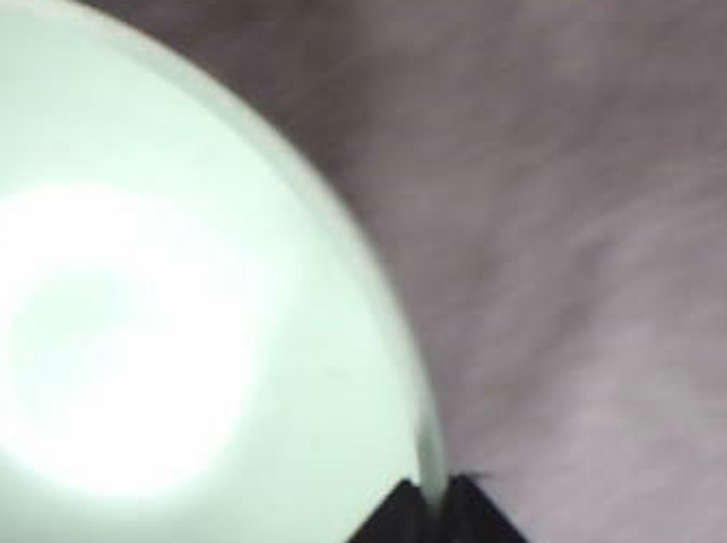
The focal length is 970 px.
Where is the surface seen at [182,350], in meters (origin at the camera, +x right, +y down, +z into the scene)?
(-0.031, 0.013, 0.168)

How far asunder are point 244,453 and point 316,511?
19 mm

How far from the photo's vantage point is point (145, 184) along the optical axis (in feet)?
0.514

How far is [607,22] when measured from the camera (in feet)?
0.513

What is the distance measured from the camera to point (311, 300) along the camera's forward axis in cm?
15.4

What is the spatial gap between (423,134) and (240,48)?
35 millimetres

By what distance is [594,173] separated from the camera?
0.161 meters

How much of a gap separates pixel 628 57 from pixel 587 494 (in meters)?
0.076

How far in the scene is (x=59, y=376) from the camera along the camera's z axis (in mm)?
172

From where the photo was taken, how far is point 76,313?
0.554ft

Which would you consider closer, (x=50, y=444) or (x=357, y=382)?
(x=357, y=382)

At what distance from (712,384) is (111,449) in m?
0.104

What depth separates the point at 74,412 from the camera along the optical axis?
17.3cm

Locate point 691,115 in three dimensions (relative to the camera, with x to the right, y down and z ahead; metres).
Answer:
(0.053, -0.026, 0.156)

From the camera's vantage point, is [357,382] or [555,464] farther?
[555,464]

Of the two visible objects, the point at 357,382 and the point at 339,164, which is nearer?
the point at 357,382

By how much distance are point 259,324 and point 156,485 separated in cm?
3.6

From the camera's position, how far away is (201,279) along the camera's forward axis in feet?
0.533

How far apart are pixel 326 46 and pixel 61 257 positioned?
2.22 inches

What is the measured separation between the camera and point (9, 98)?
146mm

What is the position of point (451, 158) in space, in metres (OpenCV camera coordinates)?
(0.015, -0.019, 0.165)
